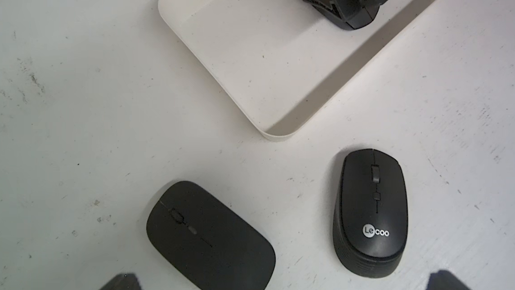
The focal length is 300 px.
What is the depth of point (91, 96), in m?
0.301
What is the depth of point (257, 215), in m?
0.269
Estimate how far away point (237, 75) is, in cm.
31.0
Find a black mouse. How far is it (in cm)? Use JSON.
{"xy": [369, 222], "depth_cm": 24.1}
